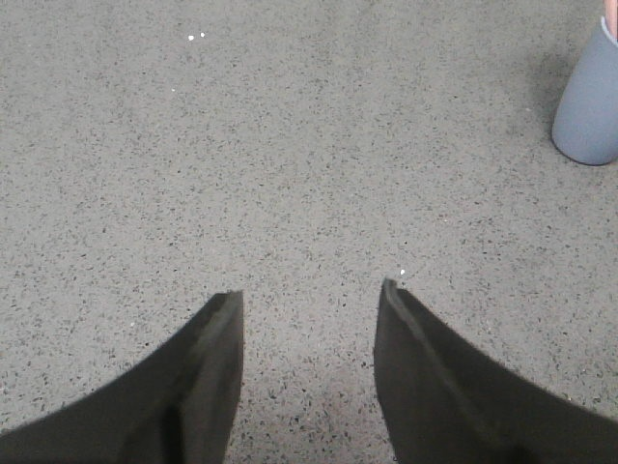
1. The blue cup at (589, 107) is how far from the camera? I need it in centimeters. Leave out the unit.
34.8
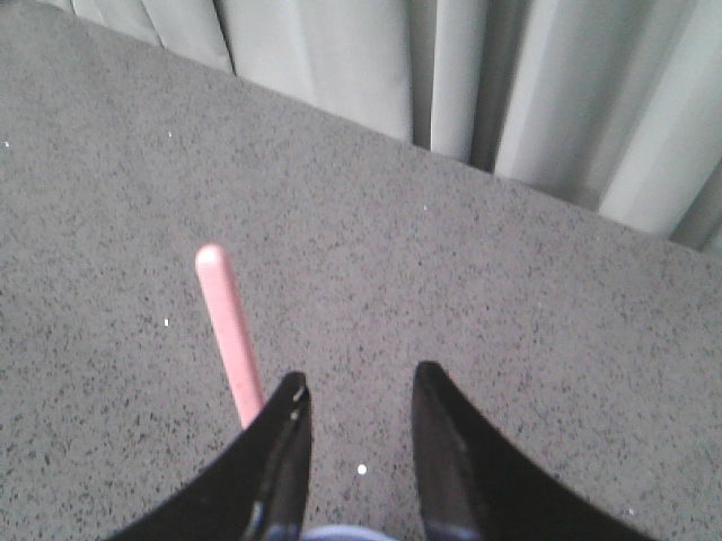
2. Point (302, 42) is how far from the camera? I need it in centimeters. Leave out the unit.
46.3
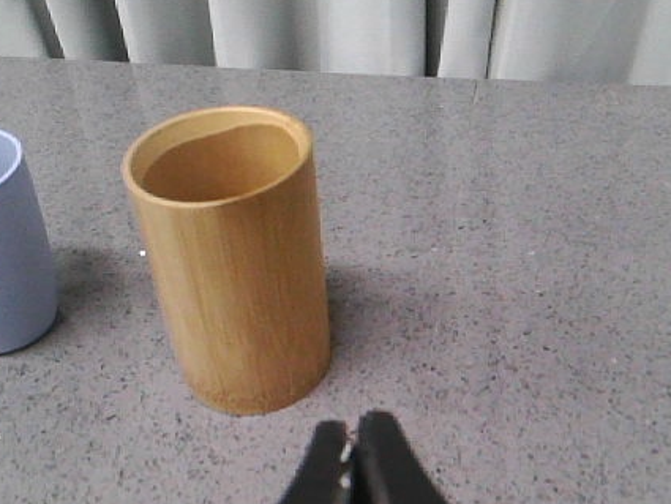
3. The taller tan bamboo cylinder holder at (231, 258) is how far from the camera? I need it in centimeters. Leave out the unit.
31.7
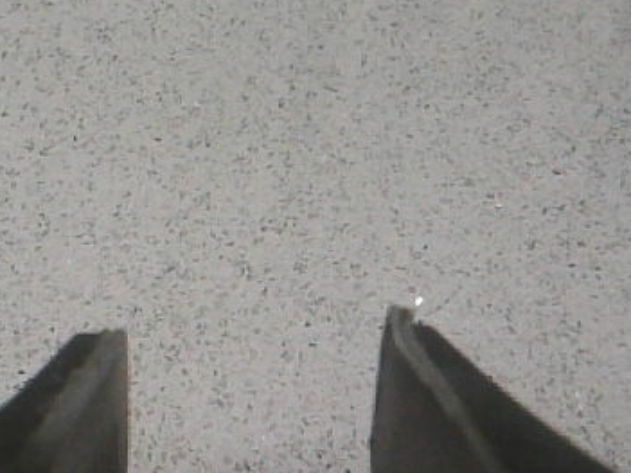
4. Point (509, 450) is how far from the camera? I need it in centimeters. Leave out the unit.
8.6
